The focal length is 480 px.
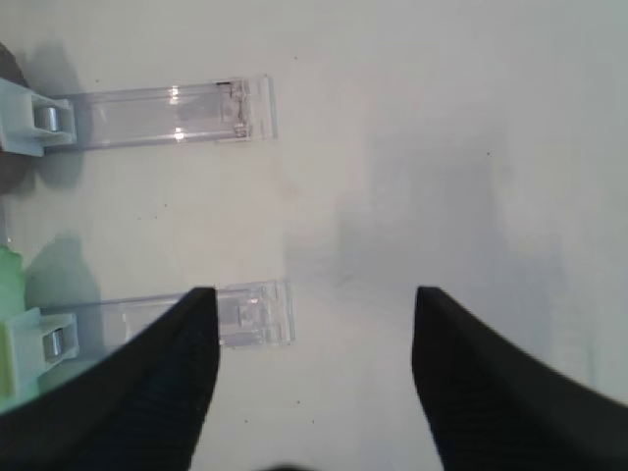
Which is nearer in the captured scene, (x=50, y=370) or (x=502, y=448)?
(x=502, y=448)

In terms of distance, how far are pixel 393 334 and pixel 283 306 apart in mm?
70

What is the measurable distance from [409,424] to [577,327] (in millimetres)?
119

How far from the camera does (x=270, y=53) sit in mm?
291

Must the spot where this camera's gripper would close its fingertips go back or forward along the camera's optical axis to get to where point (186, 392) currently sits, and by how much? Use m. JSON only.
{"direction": "back", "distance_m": 0.026}

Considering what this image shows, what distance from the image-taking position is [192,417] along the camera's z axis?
0.334ft

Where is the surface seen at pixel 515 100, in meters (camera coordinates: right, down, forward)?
(0.121, -0.073, 0.294)

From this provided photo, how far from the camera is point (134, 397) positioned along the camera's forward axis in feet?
0.23

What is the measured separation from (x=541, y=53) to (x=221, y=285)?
241mm

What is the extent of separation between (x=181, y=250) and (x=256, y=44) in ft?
0.44

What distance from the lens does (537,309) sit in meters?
0.30

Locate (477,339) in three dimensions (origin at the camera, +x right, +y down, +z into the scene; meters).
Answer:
(0.030, 0.022, 0.091)

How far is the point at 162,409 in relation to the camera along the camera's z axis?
83 millimetres

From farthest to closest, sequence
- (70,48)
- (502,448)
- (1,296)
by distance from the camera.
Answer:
(70,48) > (1,296) > (502,448)

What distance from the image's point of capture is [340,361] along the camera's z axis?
0.29 metres

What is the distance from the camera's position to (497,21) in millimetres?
294

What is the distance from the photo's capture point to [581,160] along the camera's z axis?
0.970ft

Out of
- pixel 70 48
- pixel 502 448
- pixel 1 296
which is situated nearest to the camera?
pixel 502 448

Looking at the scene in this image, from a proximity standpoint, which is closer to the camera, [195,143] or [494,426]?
[494,426]

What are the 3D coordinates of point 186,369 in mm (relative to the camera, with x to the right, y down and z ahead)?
(-26, 30, 96)

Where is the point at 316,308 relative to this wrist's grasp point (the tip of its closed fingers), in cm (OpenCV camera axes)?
(0.0, 2.9, 17.2)

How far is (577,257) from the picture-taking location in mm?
297

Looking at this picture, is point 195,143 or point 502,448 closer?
point 502,448

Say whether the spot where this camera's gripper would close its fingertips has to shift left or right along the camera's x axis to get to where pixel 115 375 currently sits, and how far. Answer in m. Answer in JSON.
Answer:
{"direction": "left", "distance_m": 0.032}

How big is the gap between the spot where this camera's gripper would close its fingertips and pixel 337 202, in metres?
0.17

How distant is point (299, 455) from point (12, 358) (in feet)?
0.56

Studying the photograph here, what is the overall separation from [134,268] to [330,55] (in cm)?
17.5
